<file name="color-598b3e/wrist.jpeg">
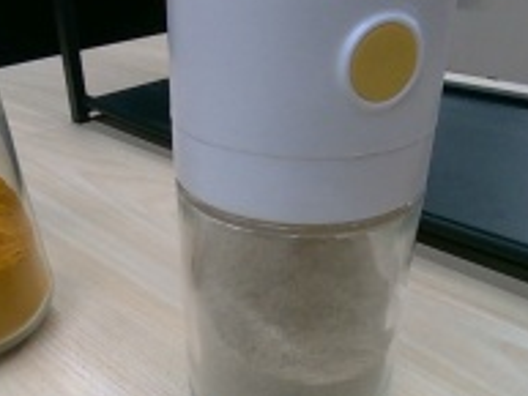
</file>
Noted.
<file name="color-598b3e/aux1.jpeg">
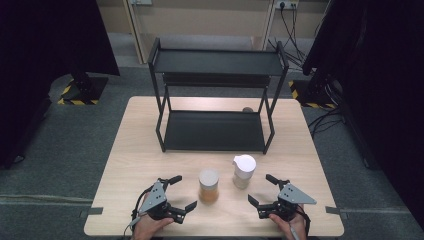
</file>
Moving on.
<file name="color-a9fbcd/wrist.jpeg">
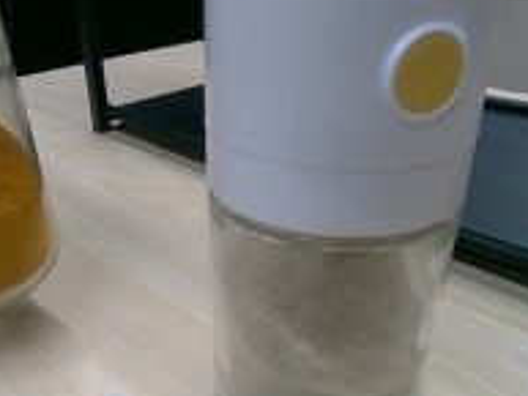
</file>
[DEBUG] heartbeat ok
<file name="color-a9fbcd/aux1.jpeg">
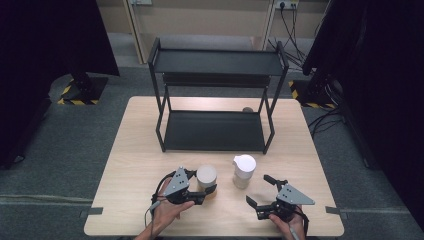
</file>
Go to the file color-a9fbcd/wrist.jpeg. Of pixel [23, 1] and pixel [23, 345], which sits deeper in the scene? The farther one is pixel [23, 1].
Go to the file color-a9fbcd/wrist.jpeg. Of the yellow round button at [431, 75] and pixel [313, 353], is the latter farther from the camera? yes
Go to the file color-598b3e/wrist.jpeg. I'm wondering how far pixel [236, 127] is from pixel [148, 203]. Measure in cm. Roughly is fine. Somewhere around 21cm.
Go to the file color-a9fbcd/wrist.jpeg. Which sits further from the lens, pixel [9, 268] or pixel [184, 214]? I'd go with pixel [184, 214].
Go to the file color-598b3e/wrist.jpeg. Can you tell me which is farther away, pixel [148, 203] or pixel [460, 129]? My answer is pixel [460, 129].
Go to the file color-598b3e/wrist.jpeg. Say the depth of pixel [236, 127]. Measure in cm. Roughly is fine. Close to 12cm.
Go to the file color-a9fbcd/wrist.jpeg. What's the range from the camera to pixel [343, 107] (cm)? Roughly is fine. 12cm or so.
